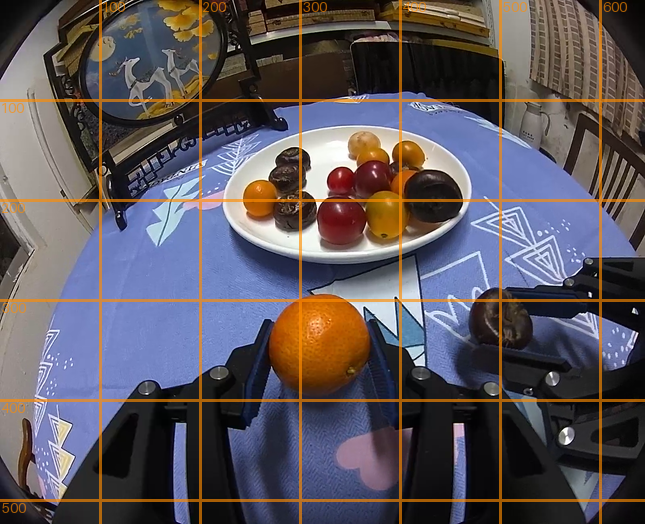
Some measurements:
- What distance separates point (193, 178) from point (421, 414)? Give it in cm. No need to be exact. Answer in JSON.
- {"value_cm": 44}
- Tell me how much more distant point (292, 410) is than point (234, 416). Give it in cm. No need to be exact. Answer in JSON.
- {"value_cm": 7}
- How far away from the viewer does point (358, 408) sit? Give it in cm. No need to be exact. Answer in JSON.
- {"value_cm": 13}
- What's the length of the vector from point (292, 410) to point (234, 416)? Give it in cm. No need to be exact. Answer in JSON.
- {"value_cm": 8}
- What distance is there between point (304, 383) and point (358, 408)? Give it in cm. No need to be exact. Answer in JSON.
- {"value_cm": 6}
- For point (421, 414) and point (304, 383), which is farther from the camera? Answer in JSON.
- {"value": "point (304, 383)"}
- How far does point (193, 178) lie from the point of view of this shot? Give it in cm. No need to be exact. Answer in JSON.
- {"value_cm": 37}
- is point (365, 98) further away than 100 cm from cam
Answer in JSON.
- {"value": false}
